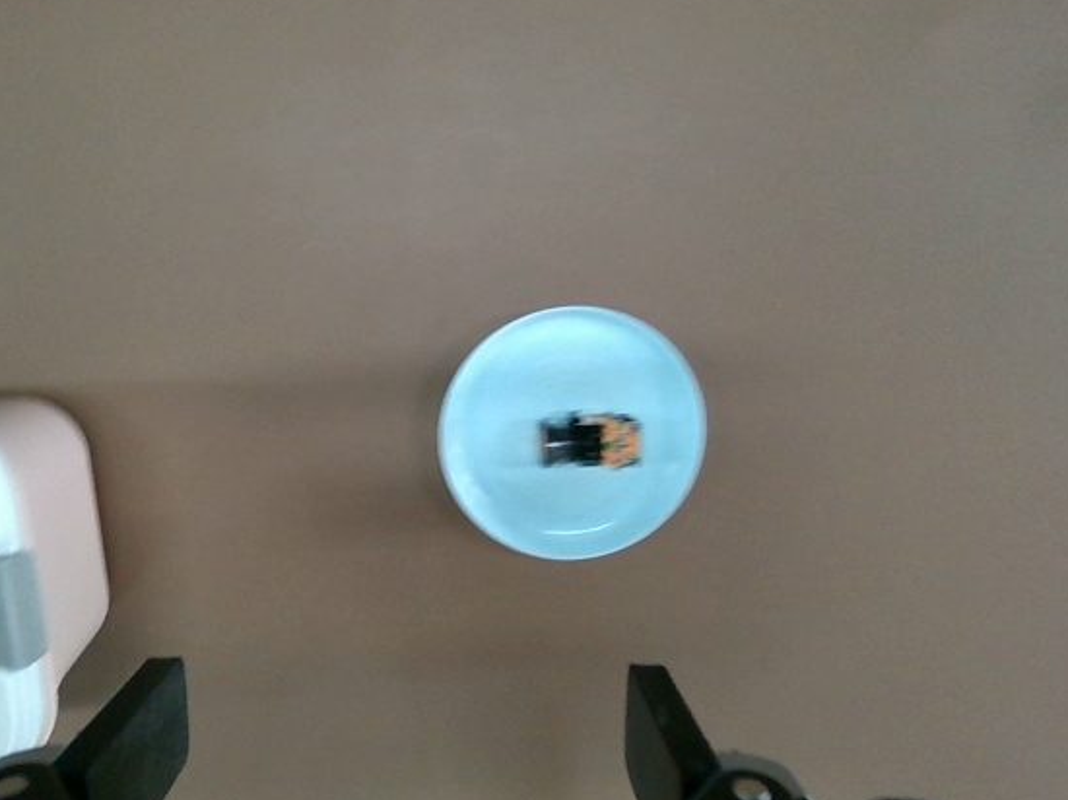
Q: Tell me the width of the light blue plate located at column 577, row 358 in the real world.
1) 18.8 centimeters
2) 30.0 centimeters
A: 1
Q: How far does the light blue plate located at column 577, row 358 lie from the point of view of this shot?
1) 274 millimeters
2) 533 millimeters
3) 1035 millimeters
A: 2
